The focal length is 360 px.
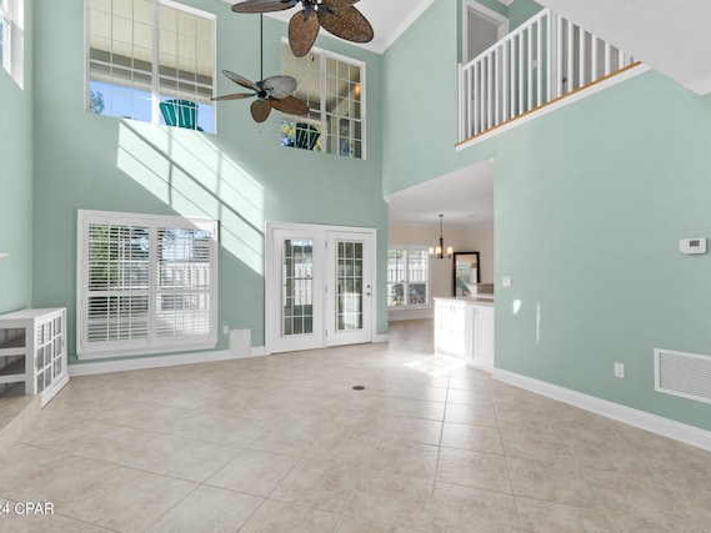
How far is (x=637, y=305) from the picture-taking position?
2864mm

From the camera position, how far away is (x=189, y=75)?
622cm

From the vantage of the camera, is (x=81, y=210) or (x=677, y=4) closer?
(x=677, y=4)

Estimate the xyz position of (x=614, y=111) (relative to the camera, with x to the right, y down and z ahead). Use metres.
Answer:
(2.24, -1.34, 3.03)

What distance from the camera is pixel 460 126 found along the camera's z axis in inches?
183

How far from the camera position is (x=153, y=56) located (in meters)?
4.87

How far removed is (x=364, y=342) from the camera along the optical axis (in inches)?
248

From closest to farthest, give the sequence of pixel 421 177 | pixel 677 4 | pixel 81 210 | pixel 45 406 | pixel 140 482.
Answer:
1. pixel 677 4
2. pixel 140 482
3. pixel 45 406
4. pixel 81 210
5. pixel 421 177

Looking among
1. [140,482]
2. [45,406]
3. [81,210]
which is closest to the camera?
[140,482]

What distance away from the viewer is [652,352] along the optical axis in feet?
9.07

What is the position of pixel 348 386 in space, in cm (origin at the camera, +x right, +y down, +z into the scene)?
(-8, 133, 396)

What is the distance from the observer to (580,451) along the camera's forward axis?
8.06ft

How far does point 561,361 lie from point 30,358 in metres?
4.88

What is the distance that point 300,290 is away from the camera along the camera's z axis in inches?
228

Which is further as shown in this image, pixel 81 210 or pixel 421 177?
pixel 421 177

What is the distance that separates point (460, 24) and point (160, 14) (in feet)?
13.9

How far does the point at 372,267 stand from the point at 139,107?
4.16m

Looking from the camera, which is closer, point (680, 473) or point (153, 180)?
point (680, 473)

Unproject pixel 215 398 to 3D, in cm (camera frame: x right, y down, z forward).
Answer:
(-140, 133, 361)

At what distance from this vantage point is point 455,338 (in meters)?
5.07

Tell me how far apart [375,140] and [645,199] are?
14.5 feet

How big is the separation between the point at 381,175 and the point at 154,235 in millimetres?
3754

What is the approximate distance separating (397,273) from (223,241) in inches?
213
